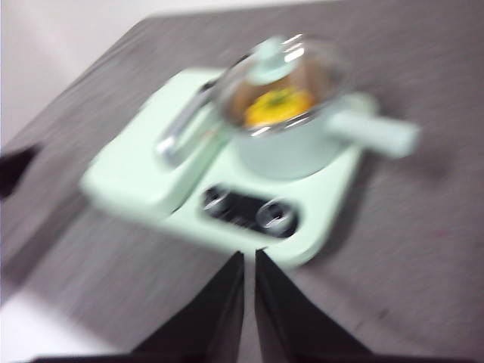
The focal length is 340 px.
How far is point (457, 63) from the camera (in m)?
0.531
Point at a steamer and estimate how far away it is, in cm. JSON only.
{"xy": [292, 144], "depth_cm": 36.6}
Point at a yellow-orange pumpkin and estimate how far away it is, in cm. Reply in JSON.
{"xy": [278, 105], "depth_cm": 42.3}
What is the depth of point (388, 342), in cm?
32.4
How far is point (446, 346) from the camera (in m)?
0.308
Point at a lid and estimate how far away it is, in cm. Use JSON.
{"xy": [277, 72], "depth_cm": 37.5}
